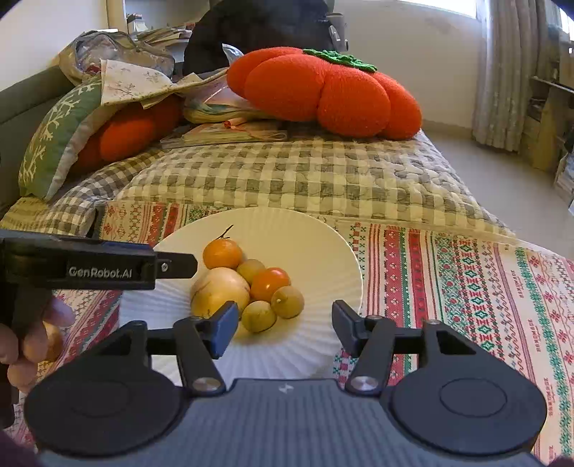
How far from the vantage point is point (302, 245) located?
0.258 m

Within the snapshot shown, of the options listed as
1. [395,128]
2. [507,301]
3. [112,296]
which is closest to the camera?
[507,301]

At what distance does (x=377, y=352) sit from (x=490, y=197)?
1465mm

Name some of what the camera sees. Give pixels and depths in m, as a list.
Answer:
- orange tomato (269, 283): 0.225 m
- orange pumpkin-shaped cushion (330, 93): 0.339 m
- red-and-green patterned cloth (466, 287): 0.235 m
- checked quilt (287, 172): 0.328 m
- large pale yellow melon (220, 291): 0.210 m
- white fluted plate (323, 251): 0.244 m

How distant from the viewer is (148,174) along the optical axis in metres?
0.373

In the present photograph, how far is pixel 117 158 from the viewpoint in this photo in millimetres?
474

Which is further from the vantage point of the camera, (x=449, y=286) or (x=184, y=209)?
(x=184, y=209)

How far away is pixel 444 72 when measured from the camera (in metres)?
1.439

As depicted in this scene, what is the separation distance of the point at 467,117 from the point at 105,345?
2.397 meters

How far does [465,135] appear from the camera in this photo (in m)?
1.673

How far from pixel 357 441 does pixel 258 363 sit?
0.151 metres

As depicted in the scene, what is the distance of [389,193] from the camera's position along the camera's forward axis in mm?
294

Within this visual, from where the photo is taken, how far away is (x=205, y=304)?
0.680 feet

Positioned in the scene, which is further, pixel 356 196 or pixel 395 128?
pixel 395 128

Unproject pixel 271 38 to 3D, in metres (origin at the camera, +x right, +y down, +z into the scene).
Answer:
(-0.051, -0.774, 0.789)

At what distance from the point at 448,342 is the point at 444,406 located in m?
0.037

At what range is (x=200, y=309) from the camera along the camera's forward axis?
20.8 centimetres

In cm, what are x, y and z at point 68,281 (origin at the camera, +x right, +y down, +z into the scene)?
(-10.0, 1.7, 9.3)
